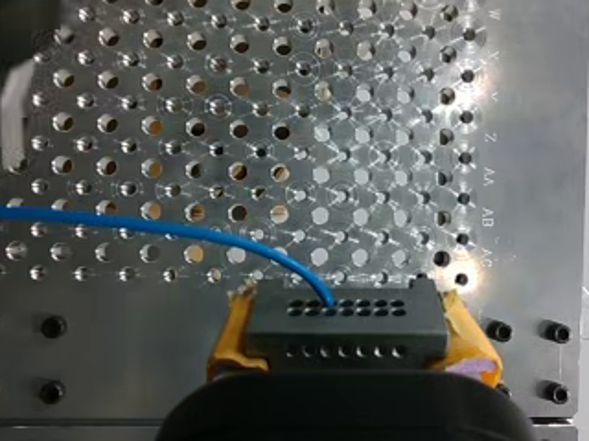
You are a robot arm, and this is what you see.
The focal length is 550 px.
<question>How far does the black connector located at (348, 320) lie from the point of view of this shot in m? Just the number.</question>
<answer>0.108</answer>
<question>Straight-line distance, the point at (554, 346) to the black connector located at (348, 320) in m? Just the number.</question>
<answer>0.204</answer>
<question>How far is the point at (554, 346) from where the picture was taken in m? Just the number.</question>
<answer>0.267</answer>
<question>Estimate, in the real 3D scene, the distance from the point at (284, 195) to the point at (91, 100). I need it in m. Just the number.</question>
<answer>0.101</answer>
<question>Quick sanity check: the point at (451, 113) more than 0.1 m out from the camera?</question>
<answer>yes</answer>
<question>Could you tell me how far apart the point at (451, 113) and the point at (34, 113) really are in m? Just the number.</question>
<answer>0.196</answer>
